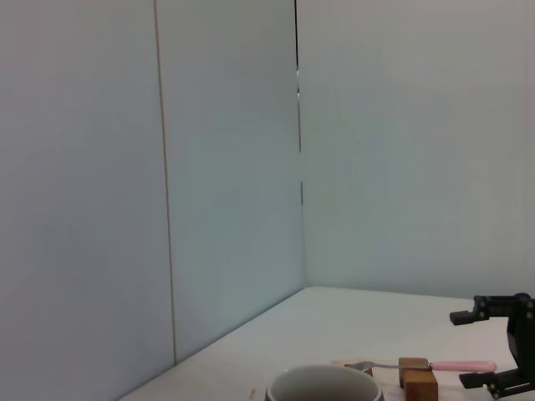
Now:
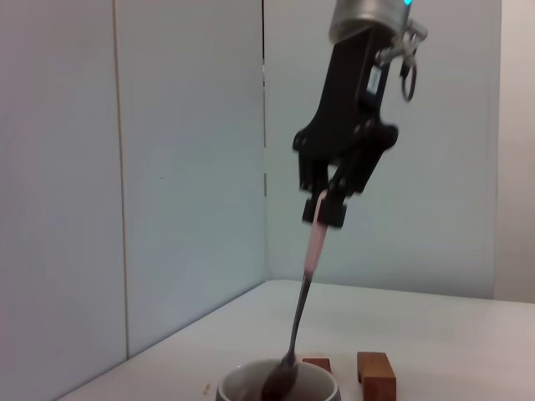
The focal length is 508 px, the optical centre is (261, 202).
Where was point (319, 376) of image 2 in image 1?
[362, 380]
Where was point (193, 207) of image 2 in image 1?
[234, 217]
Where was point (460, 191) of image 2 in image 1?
[499, 196]
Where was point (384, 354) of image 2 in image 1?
[425, 360]
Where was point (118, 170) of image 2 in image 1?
[165, 184]
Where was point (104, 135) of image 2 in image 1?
[151, 152]
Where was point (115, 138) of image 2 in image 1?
[162, 154]
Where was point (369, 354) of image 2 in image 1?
[411, 360]
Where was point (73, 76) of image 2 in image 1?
[123, 98]
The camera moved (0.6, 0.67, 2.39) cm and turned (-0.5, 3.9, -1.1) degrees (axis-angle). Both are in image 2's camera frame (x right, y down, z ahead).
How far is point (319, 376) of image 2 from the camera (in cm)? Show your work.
Match in image 1: (362, 380)
Lens distortion: small
Without the rotation = (362, 380) rotated by (0.5, -3.9, 1.1) degrees = (323, 375)
Parallax in x = 323 − 319 = 4 px, too small to triangulate
Estimated depth ≈ 34.5 cm
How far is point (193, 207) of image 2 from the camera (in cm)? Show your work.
Match in image 1: (234, 217)
Lens distortion: small
Without the rotation = (234, 217) rotated by (0.5, -3.9, 1.1) degrees = (199, 212)
Parallax in x = 199 − 193 = 6 px, too small to triangulate
Estimated depth ≈ 74.0 cm
